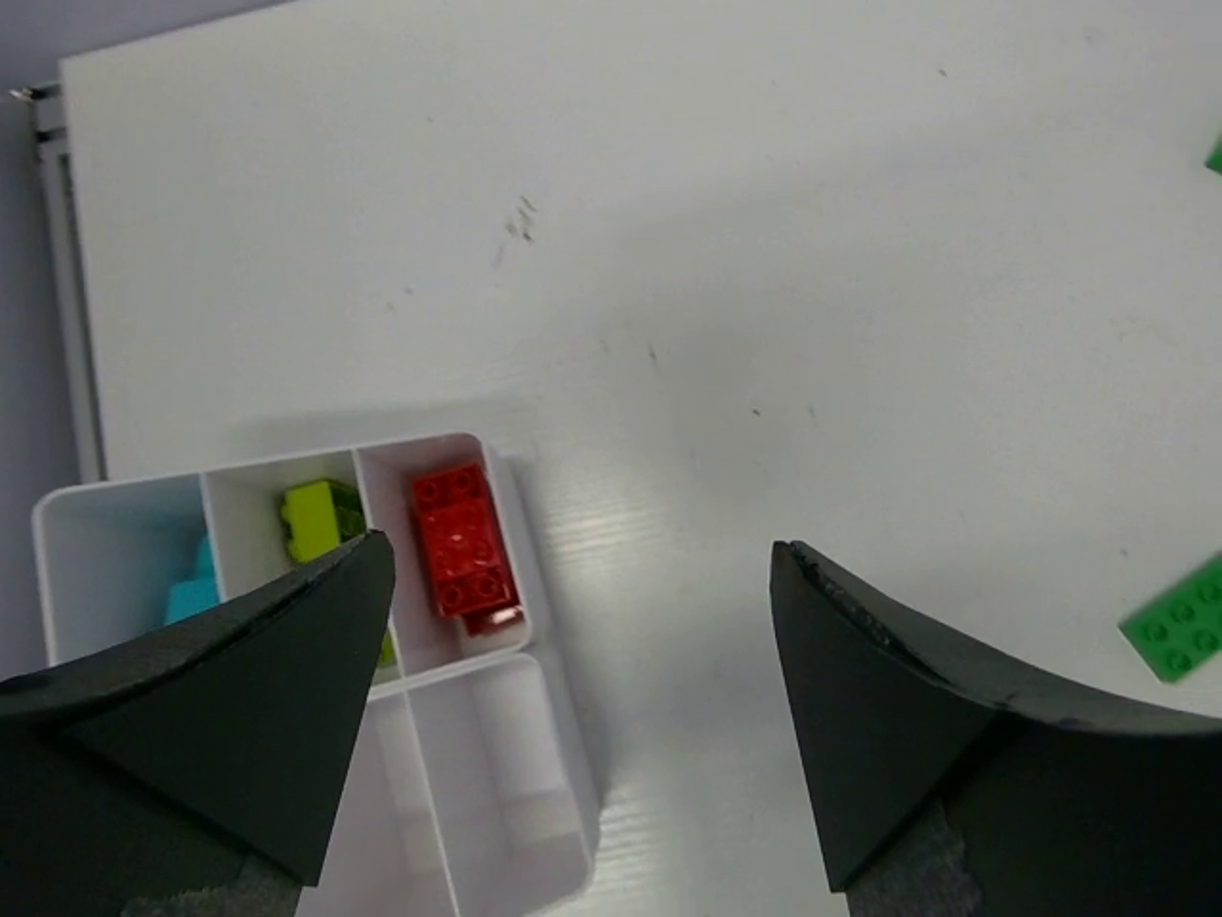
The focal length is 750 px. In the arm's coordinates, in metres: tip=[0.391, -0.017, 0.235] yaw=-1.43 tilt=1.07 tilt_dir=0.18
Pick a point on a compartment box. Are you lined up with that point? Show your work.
Compartment box: pixel (487, 765)
Where the gripper would land, going straight down: (627, 584)
Offset right in the image ≈ -0.066 m
Offset up in the image ≈ -0.087 m
Image right, in the arm's axes = (cos(yaw), sin(yaw)) = (cos(-1.43), sin(-1.43)) = (0.140, -0.990)
Image up, in the arm's axes = (-sin(yaw), cos(yaw)) = (0.990, 0.140)
Move = offset right × image right + offset up × image up = -0.066 × (0.140, -0.990) + (-0.087) × (0.990, 0.140) = (-0.095, 0.053) m
New position = tip + move = (0.391, -0.017) + (-0.095, 0.053) = (0.296, 0.036) m
Length of the move = √((-0.095)² + 0.053²) = 0.109 m
Lined up (within 0.02 m)? 0.109 ≥ 0.02, so no
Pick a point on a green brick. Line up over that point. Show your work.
Green brick: pixel (1182, 621)
Where the gripper would land, going straight down: (627, 584)
Offset right in the image ≈ 0.259 m
Offset up in the image ≈ -0.014 m
Image right, in the arm's axes = (cos(yaw), sin(yaw)) = (cos(-1.43), sin(-1.43)) = (0.140, -0.990)
Image up, in the arm's axes = (-sin(yaw), cos(yaw)) = (0.990, 0.140)
Move = offset right × image right + offset up × image up = 0.259 × (0.140, -0.990) + (-0.014) × (0.990, 0.140) = (0.022, -0.258) m
New position = tip + move = (0.391, -0.017) + (0.022, -0.258) = (0.413, -0.275) m
Length of the move = √(0.022² + (-0.258)²) = 0.259 m
Lined up before moving (within 0.02 m)? 0.259 ≥ 0.02, so no
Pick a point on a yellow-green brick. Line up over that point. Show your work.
Yellow-green brick: pixel (321, 516)
Where the gripper would land, going straight down: (627, 584)
Offset right in the image ≈ -0.128 m
Offset up in the image ≈ 0.024 m
Image right, in the arm's axes = (cos(yaw), sin(yaw)) = (cos(-1.43), sin(-1.43)) = (0.140, -0.990)
Image up, in the arm's axes = (-sin(yaw), cos(yaw)) = (0.990, 0.140)
Move = offset right × image right + offset up × image up = -0.128 × (0.140, -0.990) + 0.024 × (0.990, 0.140) = (0.006, 0.130) m
New position = tip + move = (0.391, -0.017) + (0.006, 0.130) = (0.397, 0.113) m
Length of the move = √(0.006² + 0.130²) = 0.130 m
Lined up before moving (within 0.02 m)? 0.130 ≥ 0.02, so no
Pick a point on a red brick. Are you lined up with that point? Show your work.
Red brick: pixel (464, 543)
Where the gripper would land, going straight down: (627, 584)
Offset right in the image ≈ -0.071 m
Offset up in the image ≈ 0.015 m
Image right, in the arm's axes = (cos(yaw), sin(yaw)) = (cos(-1.43), sin(-1.43)) = (0.140, -0.990)
Image up, in the arm's axes = (-sin(yaw), cos(yaw)) = (0.990, 0.140)
Move = offset right × image right + offset up × image up = -0.071 × (0.140, -0.990) + 0.015 × (0.990, 0.140) = (0.005, 0.072) m
New position = tip + move = (0.391, -0.017) + (0.005, 0.072) = (0.396, 0.055) m
Length of the move = √(0.005² + 0.072²) = 0.072 m
Lined up (within 0.02 m)? 0.072 ≥ 0.02, so no
